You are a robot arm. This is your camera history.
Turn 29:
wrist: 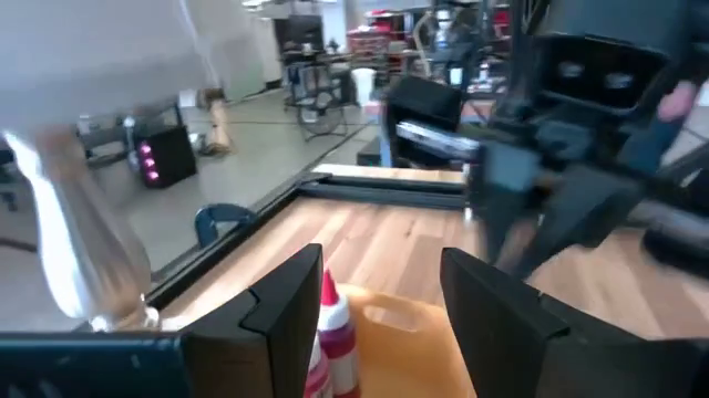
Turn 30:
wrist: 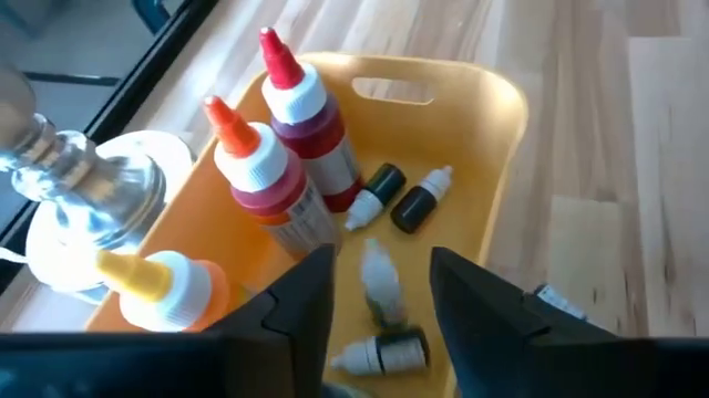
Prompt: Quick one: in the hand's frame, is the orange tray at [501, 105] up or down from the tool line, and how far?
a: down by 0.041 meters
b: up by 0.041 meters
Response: b

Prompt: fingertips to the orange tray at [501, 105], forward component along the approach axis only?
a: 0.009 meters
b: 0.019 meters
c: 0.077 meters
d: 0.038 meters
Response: c

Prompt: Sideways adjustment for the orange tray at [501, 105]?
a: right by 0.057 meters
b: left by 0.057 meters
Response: a

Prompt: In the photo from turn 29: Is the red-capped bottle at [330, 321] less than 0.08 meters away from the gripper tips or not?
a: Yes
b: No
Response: b

